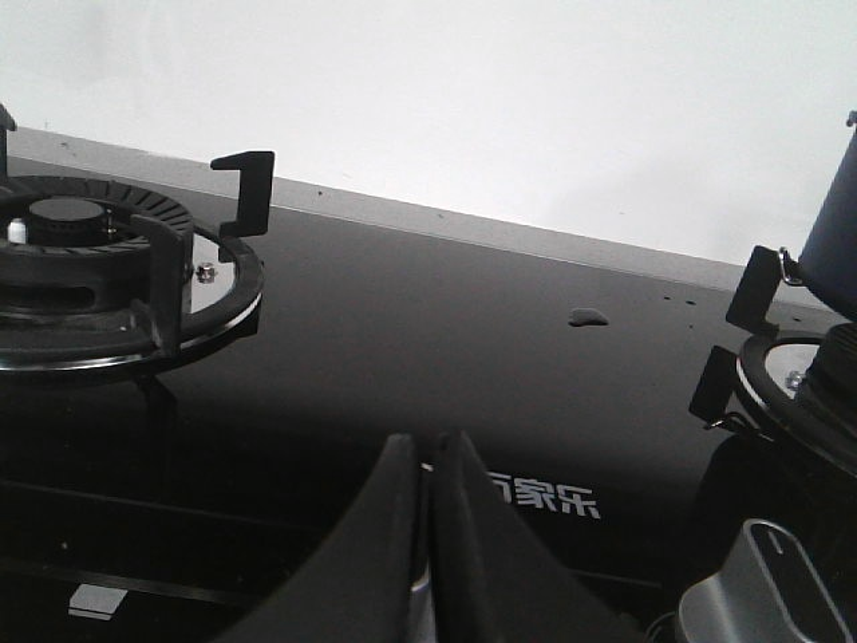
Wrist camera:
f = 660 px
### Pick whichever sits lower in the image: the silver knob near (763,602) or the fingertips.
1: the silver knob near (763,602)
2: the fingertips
1

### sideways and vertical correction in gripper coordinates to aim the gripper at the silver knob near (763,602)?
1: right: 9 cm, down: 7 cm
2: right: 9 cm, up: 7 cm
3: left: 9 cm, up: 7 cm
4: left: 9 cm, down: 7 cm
1

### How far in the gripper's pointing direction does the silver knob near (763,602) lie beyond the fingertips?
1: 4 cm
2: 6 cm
1

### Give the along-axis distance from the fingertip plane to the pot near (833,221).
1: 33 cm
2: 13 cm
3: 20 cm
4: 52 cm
3

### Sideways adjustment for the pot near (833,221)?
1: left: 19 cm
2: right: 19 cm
2

